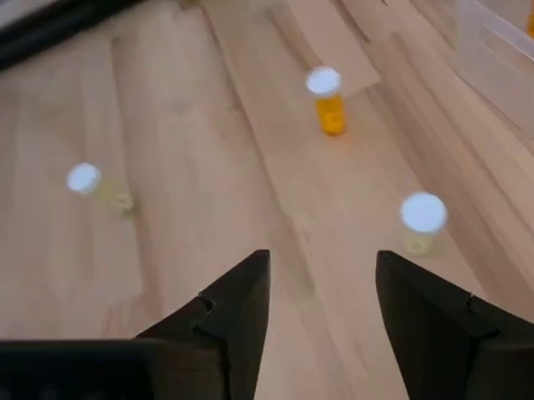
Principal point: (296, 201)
<question>Suppose the camera sits at the origin with axes x right, y down, z forward. Where, in meters, is the small white-capped medicine bottle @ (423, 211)?</question>
<answer>(0.076, 0.006, 0.216)</answer>
